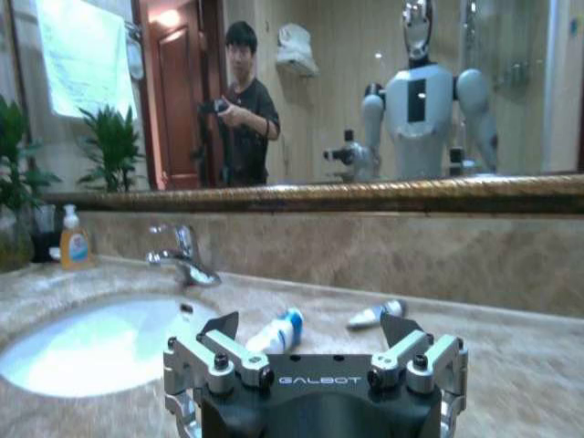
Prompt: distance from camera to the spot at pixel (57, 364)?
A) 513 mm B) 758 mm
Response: A)

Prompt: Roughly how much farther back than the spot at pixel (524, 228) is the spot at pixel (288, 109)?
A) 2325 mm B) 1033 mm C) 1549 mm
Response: A)

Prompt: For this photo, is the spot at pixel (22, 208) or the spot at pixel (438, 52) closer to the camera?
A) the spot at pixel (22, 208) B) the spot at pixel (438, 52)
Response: A)

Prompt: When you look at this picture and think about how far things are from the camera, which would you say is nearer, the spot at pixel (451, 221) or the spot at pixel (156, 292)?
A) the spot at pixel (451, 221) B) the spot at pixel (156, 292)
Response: A)

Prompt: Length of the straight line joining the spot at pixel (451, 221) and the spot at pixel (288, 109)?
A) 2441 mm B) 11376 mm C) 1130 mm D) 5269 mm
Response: A)

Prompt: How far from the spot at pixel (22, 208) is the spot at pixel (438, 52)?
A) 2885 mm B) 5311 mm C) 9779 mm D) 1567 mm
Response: A)

